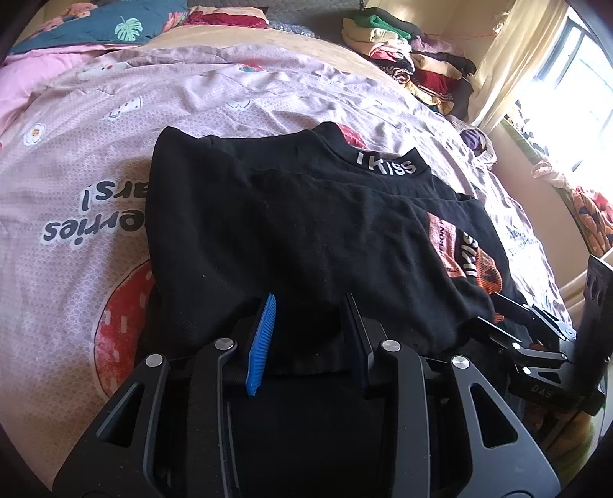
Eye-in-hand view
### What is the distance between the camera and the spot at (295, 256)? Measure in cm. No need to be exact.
I'd say 13 cm.

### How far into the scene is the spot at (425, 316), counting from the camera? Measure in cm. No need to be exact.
13 cm.

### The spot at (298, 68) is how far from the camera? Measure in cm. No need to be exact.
Around 39 cm.

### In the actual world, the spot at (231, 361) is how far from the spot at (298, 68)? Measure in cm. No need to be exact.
I'd say 52 cm.

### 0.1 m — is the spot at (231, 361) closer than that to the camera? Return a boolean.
True

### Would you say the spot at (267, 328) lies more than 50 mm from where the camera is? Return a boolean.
True

